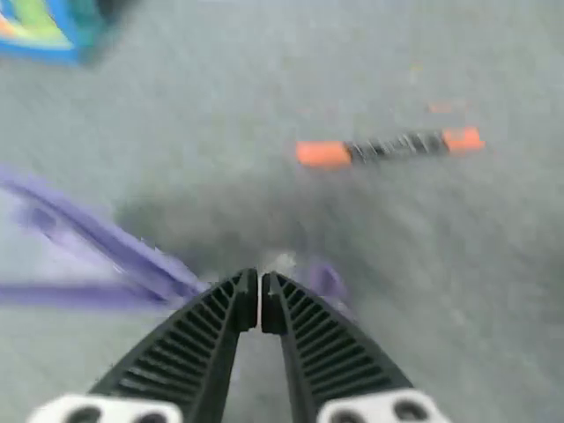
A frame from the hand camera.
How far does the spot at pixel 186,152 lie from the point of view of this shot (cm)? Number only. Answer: 37
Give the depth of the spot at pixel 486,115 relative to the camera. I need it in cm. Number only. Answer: 29
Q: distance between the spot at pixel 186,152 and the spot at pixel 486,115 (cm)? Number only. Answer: 25
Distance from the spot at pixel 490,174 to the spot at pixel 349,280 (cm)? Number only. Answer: 12
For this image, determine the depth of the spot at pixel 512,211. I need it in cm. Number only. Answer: 27
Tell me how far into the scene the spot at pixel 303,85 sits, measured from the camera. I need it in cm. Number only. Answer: 35
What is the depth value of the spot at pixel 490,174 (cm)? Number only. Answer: 28
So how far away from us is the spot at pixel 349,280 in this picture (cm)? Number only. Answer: 29
